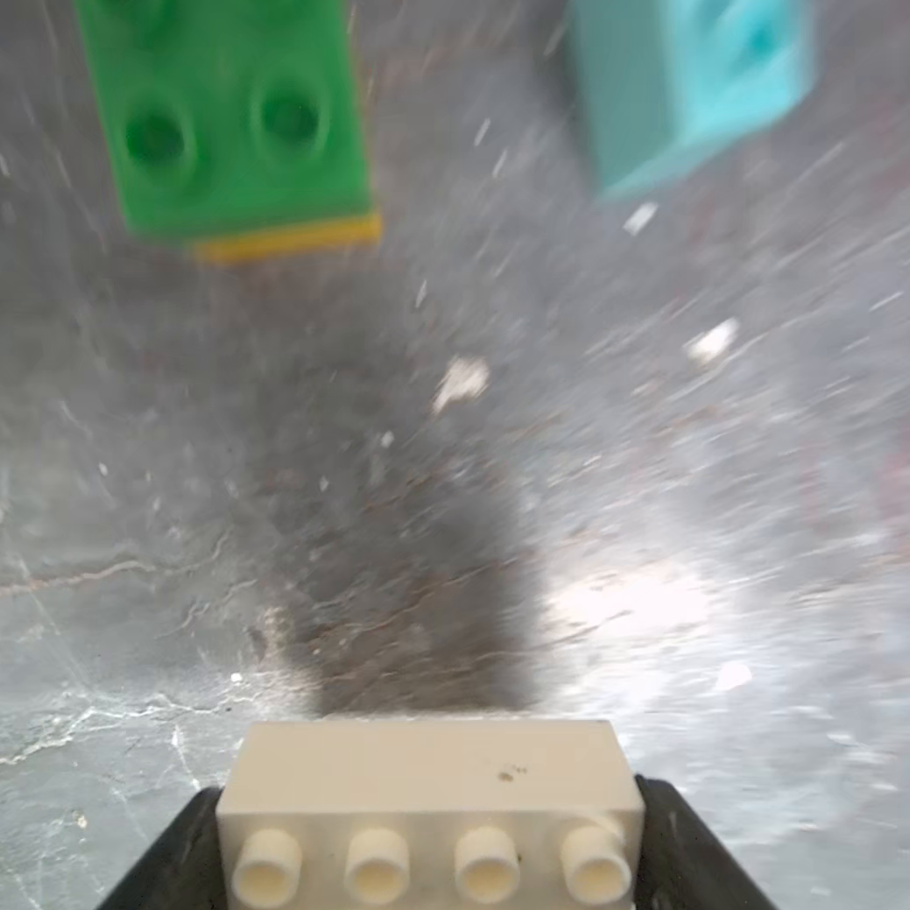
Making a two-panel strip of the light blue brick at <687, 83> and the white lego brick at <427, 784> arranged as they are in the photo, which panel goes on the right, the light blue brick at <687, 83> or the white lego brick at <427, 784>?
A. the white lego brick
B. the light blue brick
B
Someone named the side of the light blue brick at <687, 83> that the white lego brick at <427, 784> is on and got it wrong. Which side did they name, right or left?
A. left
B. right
B
